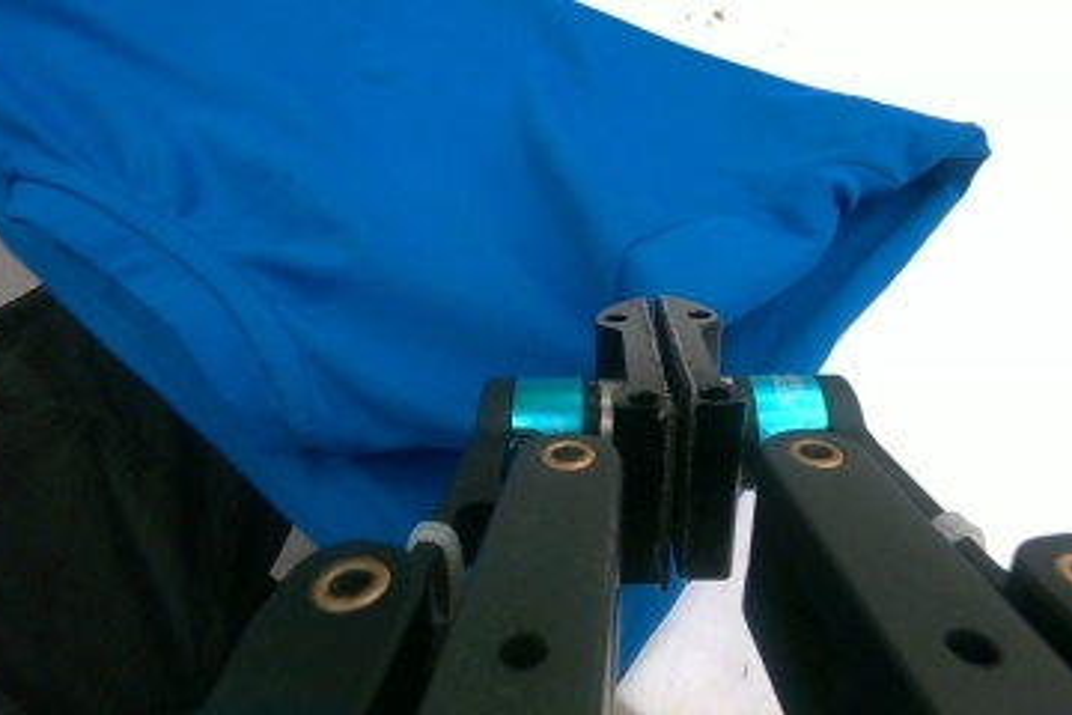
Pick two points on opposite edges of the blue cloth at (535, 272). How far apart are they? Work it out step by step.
Physical span ≈ 25.1 cm
Opposite edges: (37, 272), (894, 272)
Apparent span = 894 - 37 = 857 px
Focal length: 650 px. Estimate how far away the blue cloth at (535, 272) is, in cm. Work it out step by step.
Depth = focal length · physical span / apparent span = 650 · 25.1 / 857 = 19.0 cm
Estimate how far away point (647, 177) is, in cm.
20.3
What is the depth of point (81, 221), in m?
0.18
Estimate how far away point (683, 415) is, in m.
0.09
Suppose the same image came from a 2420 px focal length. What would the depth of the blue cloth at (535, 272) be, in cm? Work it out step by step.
Depth = focal length · physical span / apparent span = 2420 · 25.1 / 857 = 70.9 cm
